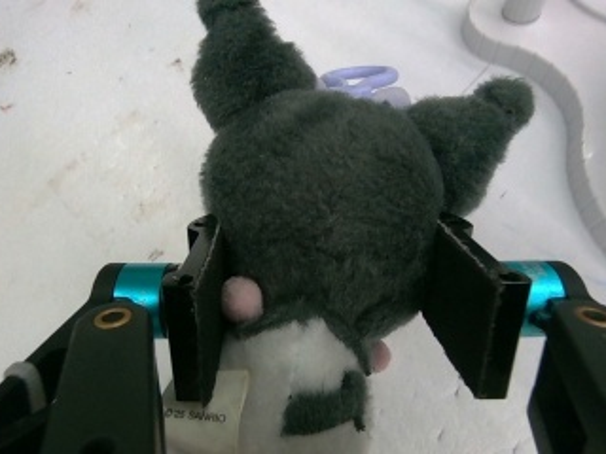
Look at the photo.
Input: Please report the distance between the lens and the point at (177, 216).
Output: 23.1 centimeters.
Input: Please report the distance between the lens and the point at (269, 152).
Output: 8.9 centimeters.
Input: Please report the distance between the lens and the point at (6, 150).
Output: 27.4 centimeters.
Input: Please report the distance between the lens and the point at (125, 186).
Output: 24.5 centimeters.
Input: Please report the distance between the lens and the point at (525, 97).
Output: 10.0 centimeters.
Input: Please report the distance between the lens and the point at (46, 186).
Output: 25.5 centimeters.
